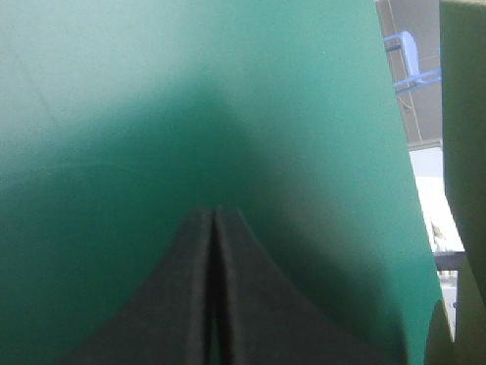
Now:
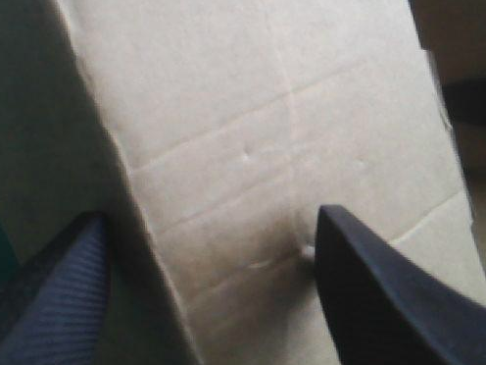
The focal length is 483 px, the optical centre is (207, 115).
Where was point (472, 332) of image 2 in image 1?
on the gripper
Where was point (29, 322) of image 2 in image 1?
on the gripper
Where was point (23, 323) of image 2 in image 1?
on the gripper
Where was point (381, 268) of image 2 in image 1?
on the gripper
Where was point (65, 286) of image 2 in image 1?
on the gripper
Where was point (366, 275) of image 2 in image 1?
on the gripper
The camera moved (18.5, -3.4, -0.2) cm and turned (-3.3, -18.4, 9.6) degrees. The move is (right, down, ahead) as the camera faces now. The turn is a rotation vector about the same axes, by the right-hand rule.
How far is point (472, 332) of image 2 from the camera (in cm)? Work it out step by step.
In image 1: it moves with the camera, so can't triangulate
Estimated depth ~ 6.7 cm
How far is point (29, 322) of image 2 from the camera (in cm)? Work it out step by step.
In image 1: it moves with the camera, so can't triangulate
Estimated depth ~ 7.3 cm
